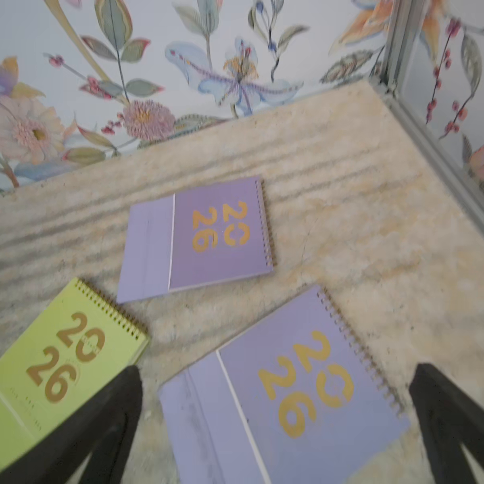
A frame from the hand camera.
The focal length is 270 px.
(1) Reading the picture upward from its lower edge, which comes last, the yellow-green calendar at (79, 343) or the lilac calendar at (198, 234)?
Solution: the lilac calendar
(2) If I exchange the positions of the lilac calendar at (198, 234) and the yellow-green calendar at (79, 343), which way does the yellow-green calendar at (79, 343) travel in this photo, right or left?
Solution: right
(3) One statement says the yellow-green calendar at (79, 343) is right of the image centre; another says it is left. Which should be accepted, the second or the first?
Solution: the second
